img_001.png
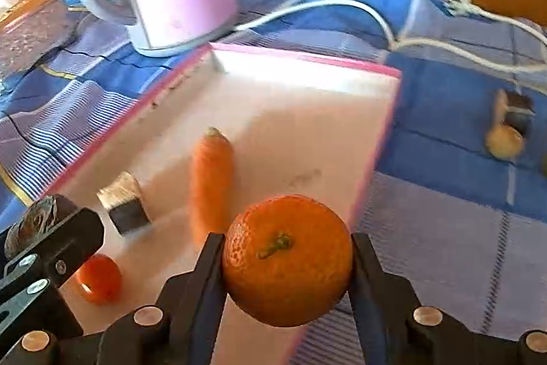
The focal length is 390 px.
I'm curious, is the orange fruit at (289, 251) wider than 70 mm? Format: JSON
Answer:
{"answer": false}
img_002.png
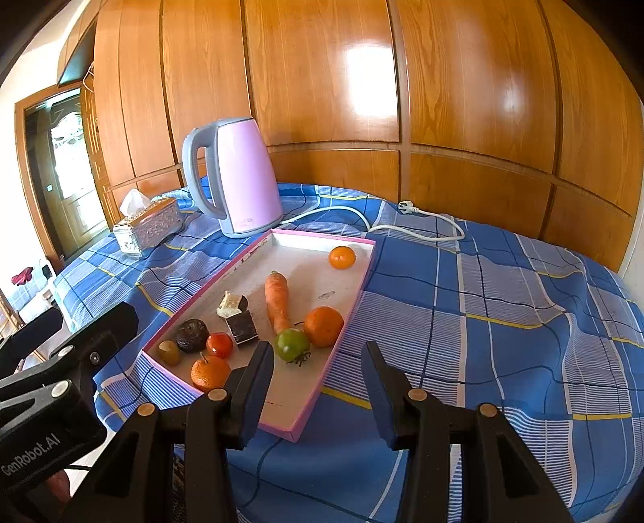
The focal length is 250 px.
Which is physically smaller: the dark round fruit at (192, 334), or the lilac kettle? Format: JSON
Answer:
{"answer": "dark round fruit"}
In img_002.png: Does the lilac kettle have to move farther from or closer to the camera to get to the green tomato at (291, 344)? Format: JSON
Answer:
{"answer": "closer"}
